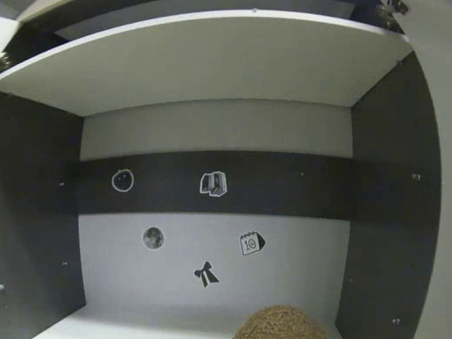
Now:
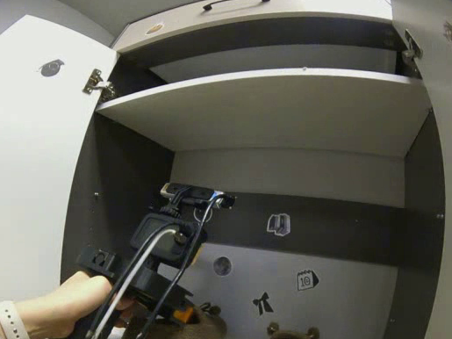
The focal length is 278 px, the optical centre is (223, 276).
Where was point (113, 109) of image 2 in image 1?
[6, 81]
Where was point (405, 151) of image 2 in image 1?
[355, 100]
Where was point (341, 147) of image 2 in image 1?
[279, 95]
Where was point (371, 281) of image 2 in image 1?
[322, 238]
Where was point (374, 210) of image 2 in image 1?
[319, 162]
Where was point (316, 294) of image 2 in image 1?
[263, 258]
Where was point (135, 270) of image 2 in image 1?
moved
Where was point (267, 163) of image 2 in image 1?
[191, 117]
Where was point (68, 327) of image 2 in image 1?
moved
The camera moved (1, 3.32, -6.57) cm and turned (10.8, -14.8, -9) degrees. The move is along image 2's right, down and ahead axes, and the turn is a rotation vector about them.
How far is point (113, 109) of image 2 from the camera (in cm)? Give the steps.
Match in image 1: (6, 81)
Lens distortion: too large to triangulate
Depth ≈ 35.9 cm
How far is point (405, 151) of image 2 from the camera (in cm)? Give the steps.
Match in image 1: (355, 100)
Lens distortion: too large to triangulate
Depth ≈ 36.4 cm
